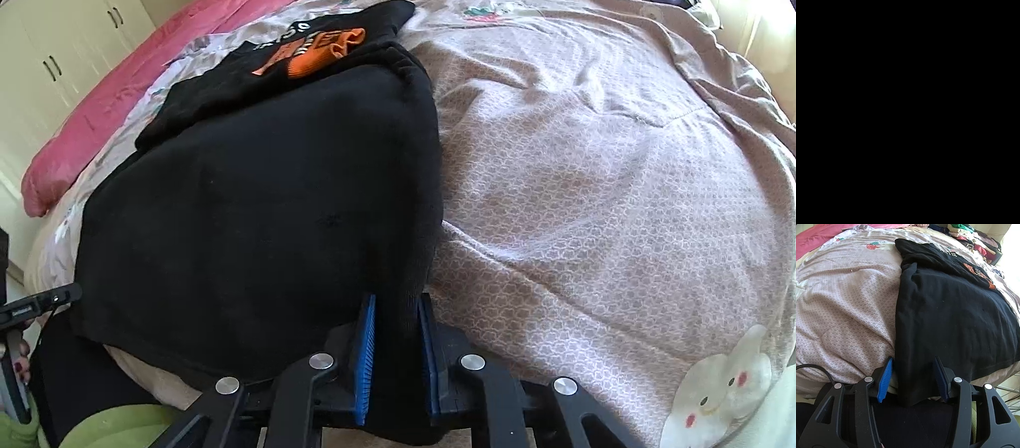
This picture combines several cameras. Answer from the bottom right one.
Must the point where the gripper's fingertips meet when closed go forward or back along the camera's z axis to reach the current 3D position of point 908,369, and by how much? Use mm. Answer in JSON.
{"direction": "back", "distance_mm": 20}

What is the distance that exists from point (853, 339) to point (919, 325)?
0.081 m

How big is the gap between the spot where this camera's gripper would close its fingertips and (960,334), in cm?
8.3

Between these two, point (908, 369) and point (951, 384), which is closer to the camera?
point (951, 384)

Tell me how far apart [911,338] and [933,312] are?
0.050 m

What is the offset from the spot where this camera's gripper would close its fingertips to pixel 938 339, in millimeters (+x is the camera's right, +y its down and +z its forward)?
(34, -28, 1)

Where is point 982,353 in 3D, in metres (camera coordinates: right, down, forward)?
(0.131, 0.031, 0.151)

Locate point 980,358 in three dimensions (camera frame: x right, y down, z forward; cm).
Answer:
(12.3, 4.0, 14.8)

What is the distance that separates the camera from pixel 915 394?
0.110 m

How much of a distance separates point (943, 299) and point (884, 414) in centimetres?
17.6

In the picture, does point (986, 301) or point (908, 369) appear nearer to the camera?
point (908, 369)

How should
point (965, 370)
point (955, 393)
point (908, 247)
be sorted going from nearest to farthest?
point (955, 393) < point (965, 370) < point (908, 247)

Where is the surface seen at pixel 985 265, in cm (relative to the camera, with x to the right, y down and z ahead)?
(55.8, -51.3, 48.9)

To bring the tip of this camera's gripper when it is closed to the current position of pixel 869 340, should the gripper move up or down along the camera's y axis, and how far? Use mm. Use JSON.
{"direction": "up", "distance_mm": 27}

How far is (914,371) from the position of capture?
0.113 metres

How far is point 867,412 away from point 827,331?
0.111 m

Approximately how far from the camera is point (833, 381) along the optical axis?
93 millimetres

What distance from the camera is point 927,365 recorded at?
0.120 metres

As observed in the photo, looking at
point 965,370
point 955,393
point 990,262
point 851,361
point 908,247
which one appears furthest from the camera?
point 990,262

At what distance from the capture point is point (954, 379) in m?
0.070

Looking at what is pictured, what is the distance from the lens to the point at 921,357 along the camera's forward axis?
0.119 metres

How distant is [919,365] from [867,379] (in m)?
0.062

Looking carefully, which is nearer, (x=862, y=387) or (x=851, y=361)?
(x=862, y=387)

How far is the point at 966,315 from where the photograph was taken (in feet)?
0.526

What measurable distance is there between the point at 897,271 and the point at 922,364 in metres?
0.164

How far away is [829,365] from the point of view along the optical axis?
0.096 metres

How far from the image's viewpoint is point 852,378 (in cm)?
10.5
